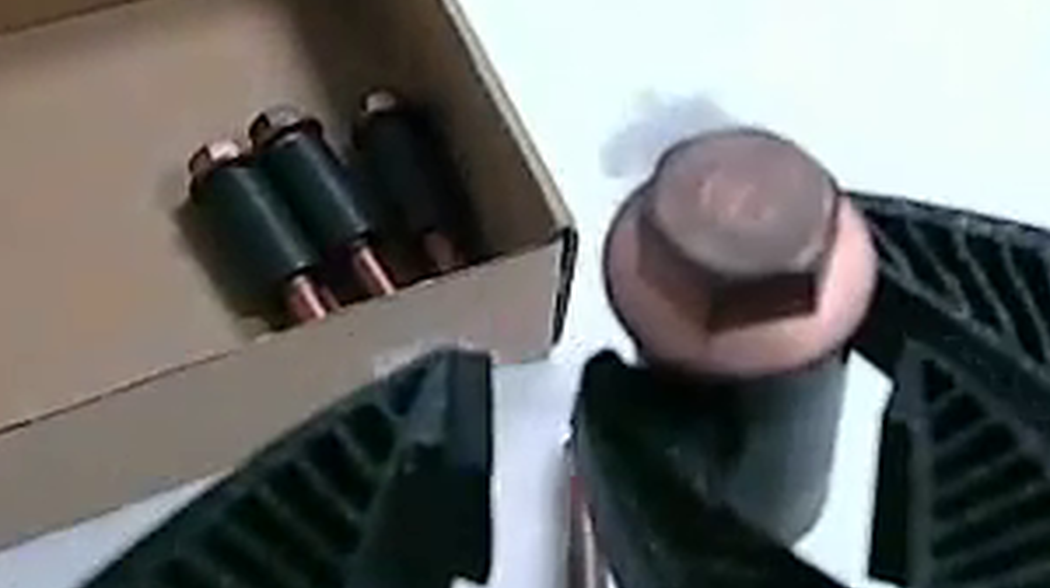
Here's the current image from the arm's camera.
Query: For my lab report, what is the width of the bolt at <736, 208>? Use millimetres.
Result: Roughly 15 millimetres.
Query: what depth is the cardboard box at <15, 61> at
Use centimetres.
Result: The cardboard box at <15, 61> sits about 43.7 centimetres away.
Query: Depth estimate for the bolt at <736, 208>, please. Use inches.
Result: It's 4.9 inches away.
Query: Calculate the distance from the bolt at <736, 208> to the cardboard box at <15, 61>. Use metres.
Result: About 0.354 metres apart.
